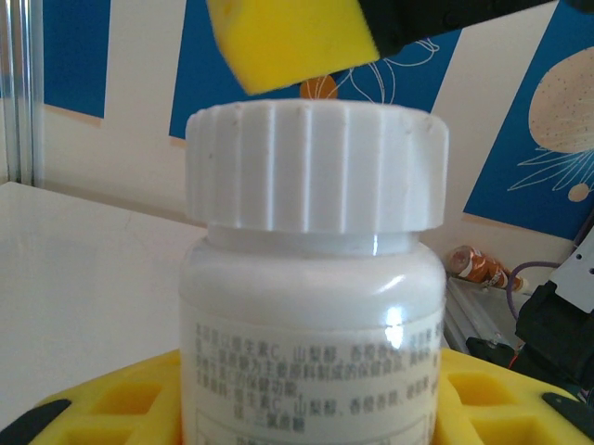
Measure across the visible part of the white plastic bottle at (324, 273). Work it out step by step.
Physical size ≈ 4.3 cm
Edges: (182, 270), (445, 277)
Size in pixels = √((445 − 182)² + (277 − 270)²) = 263 px
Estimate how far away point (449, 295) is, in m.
0.625
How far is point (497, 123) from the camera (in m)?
0.603
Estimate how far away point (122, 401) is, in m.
0.067
